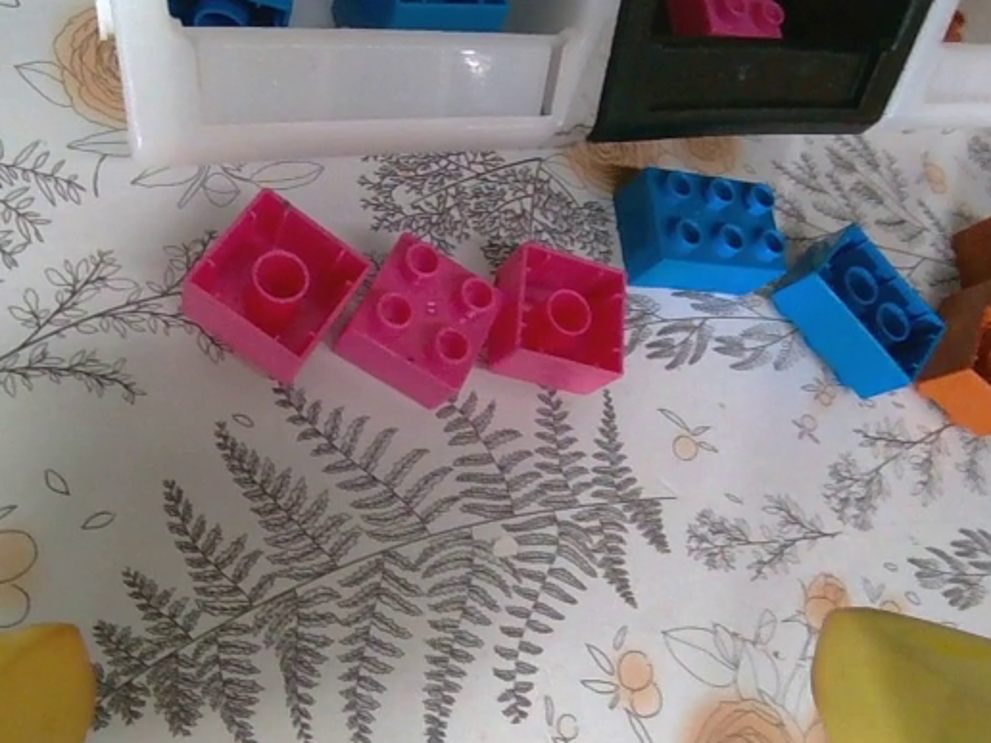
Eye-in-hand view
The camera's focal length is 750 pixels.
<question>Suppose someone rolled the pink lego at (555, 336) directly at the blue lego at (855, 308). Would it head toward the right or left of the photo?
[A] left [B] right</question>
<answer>[B]</answer>
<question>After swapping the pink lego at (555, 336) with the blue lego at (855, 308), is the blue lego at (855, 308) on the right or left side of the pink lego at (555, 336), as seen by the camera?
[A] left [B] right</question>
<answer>[A]</answer>
